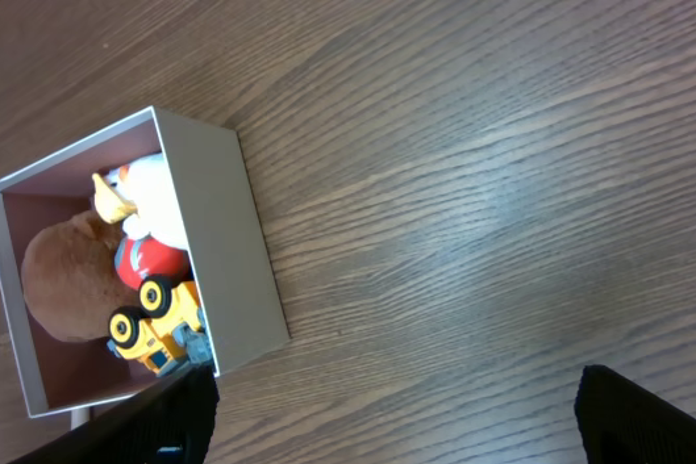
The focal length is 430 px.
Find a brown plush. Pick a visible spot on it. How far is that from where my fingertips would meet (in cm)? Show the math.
Where the fingertips would meet: at (388, 391), depth ≈ 9.5 cm
Brown plush: at (75, 289), depth ≈ 34.5 cm
Ahead = object depth - fingertip depth = 34.5 - 9.5 = 25.0 cm
Right of the fingertips ≈ -25.6 cm
Down from the fingertips ≈ 1.0 cm
Distance = sqrt(ahead^2 + right^2 + down^2) = sqrt(25.0^2 + (-25.6)^2 + 1.0^2) = 35.8 cm
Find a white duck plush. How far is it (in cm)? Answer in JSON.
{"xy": [134, 191], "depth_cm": 34.5}
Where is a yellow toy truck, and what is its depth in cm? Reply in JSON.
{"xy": [158, 337], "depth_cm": 33.8}
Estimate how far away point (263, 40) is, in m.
0.372
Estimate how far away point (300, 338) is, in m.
0.367
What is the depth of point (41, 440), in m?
0.466
